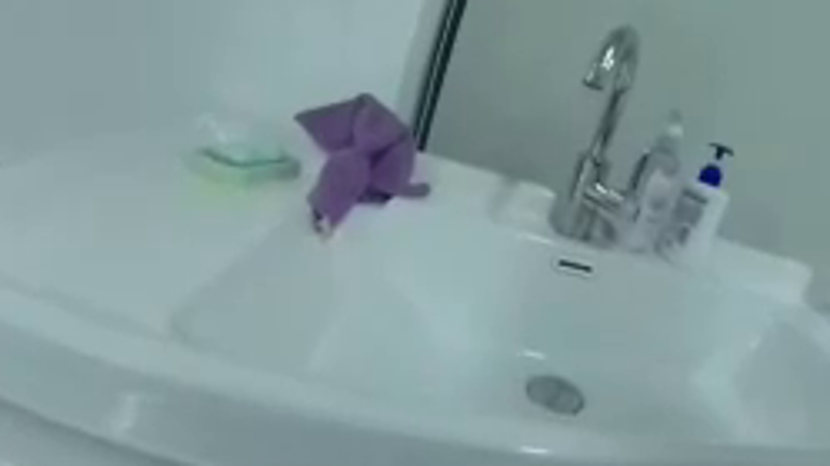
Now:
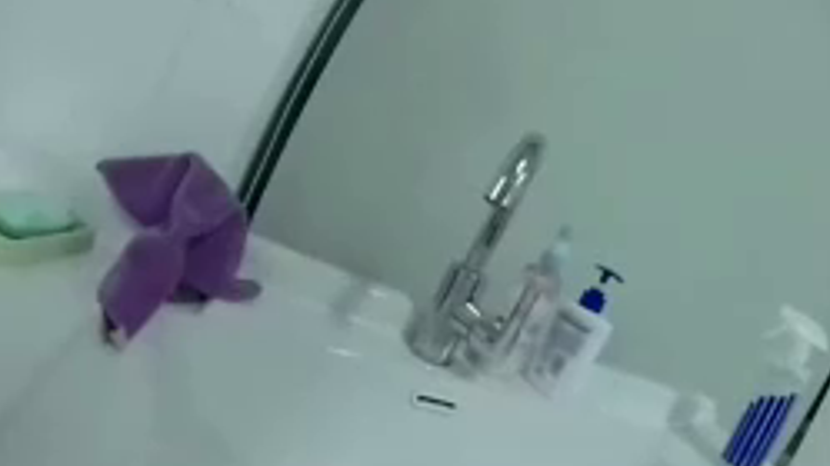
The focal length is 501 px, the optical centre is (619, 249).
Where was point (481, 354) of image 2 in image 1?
[614, 228]
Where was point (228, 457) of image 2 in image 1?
[412, 314]
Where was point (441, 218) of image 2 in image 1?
[575, 118]
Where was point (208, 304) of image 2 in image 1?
[390, 201]
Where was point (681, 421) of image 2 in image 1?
[818, 296]
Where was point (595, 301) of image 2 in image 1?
[712, 176]
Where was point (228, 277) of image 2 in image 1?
[404, 182]
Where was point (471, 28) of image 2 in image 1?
out of view
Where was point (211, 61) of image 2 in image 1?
[366, 22]
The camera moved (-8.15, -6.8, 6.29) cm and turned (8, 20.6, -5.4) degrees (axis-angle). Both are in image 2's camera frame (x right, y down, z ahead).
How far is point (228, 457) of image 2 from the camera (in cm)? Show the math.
Same point in image 1: (412, 314)
Lens distortion: too large to triangulate
Depth by eye ~ 34.7 cm
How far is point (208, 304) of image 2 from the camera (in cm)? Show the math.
Same point in image 1: (390, 201)
Lens distortion: too large to triangulate
Depth by eye ~ 35.5 cm
